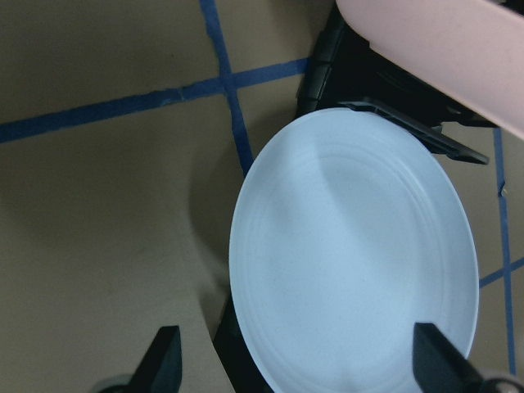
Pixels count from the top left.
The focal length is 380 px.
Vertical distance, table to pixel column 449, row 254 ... 5 centimeters
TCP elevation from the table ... 11 centimeters
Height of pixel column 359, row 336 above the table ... 4 centimeters
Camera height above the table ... 24 centimeters
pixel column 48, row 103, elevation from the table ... 0 centimeters
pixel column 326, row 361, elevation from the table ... 4 centimeters
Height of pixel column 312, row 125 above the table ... 3 centimeters
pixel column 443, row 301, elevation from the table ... 5 centimeters
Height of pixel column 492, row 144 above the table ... 0 centimeters
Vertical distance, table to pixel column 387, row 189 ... 3 centimeters
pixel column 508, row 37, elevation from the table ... 14 centimeters
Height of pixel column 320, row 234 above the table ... 2 centimeters
